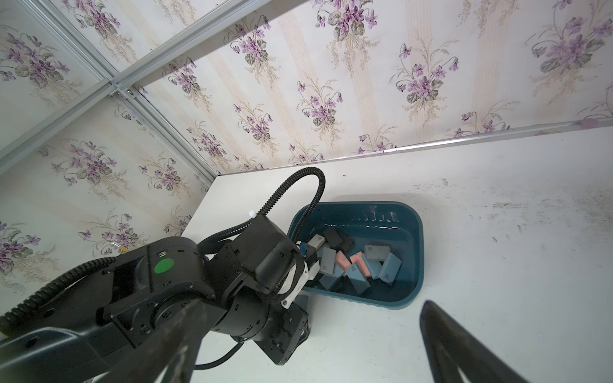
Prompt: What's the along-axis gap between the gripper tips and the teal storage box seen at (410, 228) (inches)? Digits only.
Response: 9.8

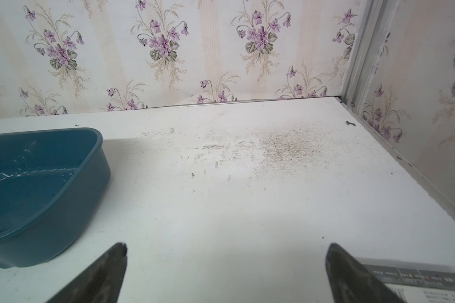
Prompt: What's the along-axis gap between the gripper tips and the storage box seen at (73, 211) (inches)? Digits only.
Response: 3.7

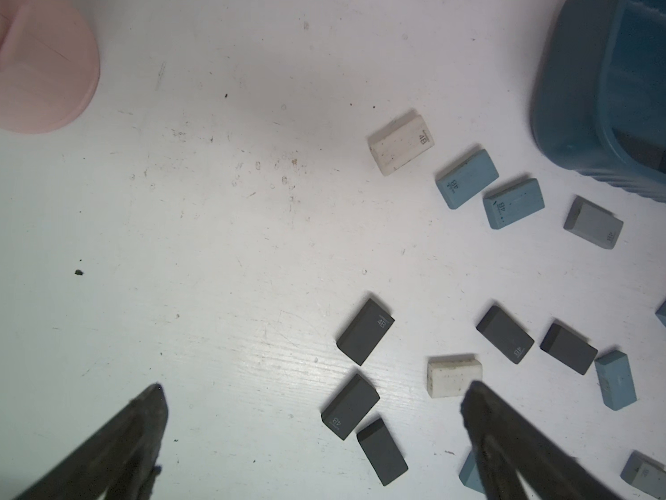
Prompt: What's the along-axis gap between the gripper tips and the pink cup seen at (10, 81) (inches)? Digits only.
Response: 4.0

